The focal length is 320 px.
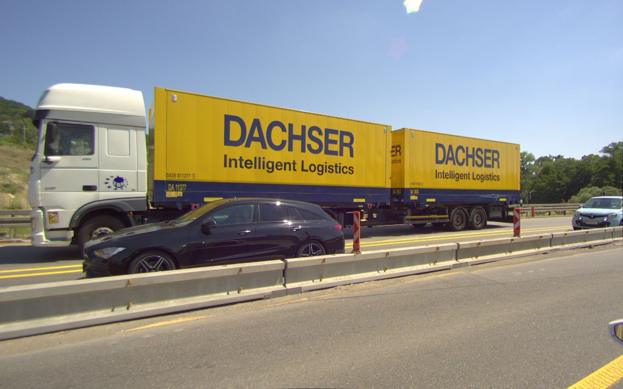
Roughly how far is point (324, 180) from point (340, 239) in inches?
198

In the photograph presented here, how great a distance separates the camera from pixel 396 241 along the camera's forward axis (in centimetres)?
1021

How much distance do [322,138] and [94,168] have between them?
6.14 metres

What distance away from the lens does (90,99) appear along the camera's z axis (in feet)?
23.7

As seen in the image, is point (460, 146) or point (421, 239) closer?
point (421, 239)

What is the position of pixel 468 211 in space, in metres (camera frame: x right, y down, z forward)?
(6.91, 0.61, 14.27)

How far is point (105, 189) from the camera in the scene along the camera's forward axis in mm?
7337

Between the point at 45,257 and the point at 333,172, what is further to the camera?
the point at 333,172

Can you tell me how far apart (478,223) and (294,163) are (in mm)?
9544

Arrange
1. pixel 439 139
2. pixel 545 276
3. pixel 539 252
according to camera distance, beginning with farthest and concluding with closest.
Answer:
pixel 439 139 > pixel 539 252 > pixel 545 276

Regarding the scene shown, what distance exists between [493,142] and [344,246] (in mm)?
12191

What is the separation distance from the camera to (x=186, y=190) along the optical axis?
8.16 m

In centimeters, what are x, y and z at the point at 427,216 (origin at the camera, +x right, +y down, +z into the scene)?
(470, 77, 1321)

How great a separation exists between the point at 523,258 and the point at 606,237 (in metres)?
5.65

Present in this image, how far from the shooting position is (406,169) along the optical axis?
12.5 metres

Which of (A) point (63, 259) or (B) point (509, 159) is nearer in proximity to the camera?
(A) point (63, 259)

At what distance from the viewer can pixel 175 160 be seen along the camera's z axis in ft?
26.4

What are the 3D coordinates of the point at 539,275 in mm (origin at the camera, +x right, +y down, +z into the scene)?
(4287, 1441, 6075)

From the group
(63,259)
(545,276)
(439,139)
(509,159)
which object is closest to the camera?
(545,276)

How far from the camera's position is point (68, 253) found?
7.59 m

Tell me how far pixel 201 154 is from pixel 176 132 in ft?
2.60

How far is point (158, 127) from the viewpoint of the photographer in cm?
790

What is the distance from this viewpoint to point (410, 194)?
1243cm
